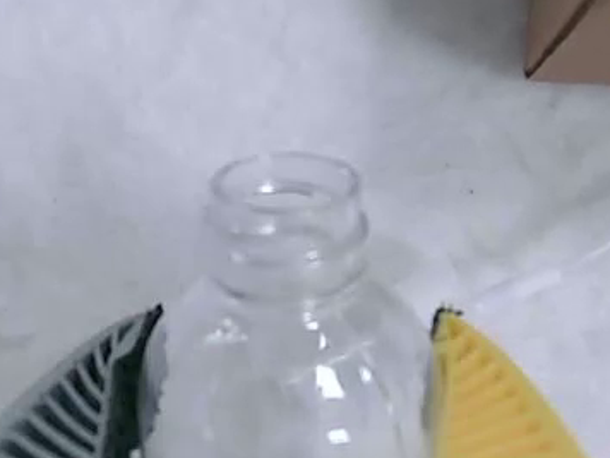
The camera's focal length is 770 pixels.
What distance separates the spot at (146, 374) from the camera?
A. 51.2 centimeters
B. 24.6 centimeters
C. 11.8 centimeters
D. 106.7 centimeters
C
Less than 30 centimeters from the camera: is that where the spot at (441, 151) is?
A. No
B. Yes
B
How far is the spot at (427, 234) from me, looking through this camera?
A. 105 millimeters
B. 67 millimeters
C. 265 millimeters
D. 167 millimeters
D
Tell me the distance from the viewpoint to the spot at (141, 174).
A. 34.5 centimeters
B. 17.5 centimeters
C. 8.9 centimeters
B
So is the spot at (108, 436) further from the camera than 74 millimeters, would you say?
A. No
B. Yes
B
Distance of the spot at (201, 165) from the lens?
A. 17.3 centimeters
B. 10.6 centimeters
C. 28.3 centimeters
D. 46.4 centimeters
A
